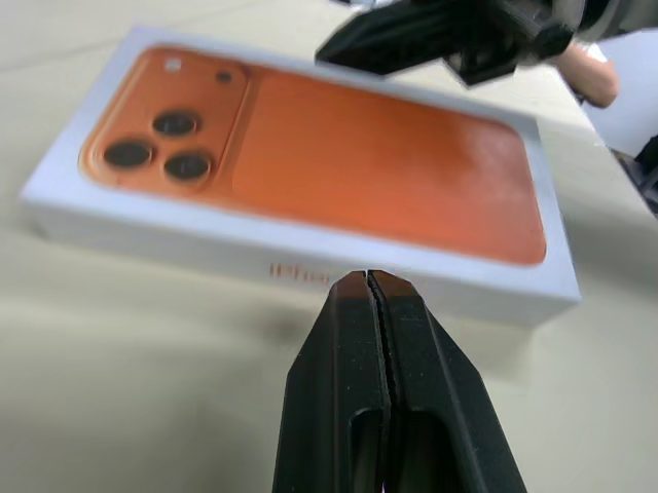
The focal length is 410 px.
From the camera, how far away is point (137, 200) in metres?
0.122

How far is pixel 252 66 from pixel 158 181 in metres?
0.070

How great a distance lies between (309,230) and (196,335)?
0.155 ft

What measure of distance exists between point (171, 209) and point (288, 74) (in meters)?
0.080

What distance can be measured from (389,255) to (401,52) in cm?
11.1

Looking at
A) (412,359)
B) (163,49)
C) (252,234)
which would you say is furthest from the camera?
(163,49)

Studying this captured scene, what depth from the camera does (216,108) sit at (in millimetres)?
147

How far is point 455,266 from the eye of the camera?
129 millimetres

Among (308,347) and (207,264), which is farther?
(207,264)

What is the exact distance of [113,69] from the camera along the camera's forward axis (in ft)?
0.495

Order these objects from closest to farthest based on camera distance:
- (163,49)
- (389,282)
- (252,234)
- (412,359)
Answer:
(412,359) < (389,282) < (252,234) < (163,49)

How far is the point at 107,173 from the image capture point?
0.125m

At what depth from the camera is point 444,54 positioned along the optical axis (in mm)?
186

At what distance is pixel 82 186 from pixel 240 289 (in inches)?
2.29

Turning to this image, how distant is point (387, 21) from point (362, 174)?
0.281ft

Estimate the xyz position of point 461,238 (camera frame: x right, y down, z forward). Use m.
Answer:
(0.044, -0.003, 0.135)

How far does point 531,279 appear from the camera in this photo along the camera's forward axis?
133mm

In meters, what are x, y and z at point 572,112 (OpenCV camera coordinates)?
(0.251, -0.141, 0.411)

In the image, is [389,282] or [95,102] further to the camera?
[95,102]

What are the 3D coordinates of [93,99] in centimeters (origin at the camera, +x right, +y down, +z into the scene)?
(-8.3, -5.3, 14.1)

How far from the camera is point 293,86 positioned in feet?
0.529

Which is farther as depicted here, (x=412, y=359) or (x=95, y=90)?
(x=95, y=90)

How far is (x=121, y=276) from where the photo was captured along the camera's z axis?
13.4 cm
